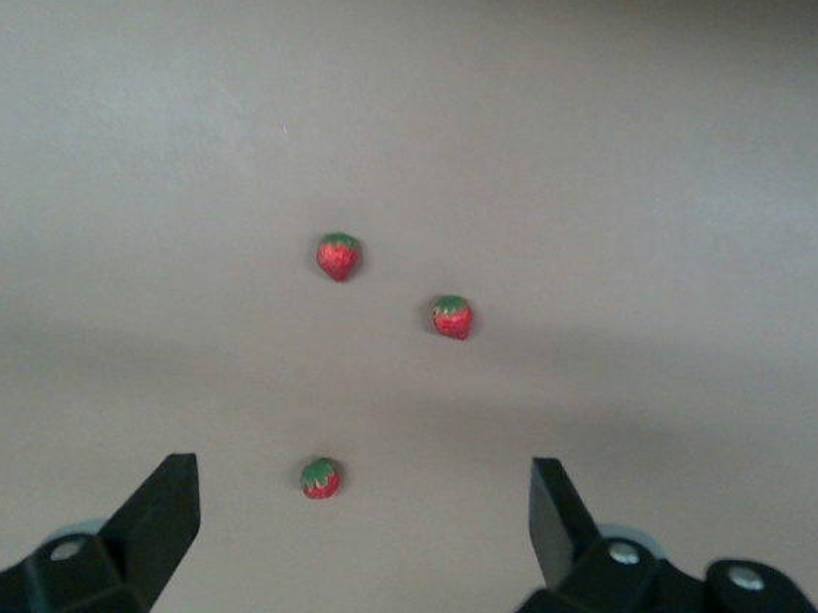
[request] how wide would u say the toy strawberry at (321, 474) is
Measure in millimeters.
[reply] That'd be about 31 millimeters.
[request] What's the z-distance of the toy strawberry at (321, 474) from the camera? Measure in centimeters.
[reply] I'd estimate 45.7 centimeters.
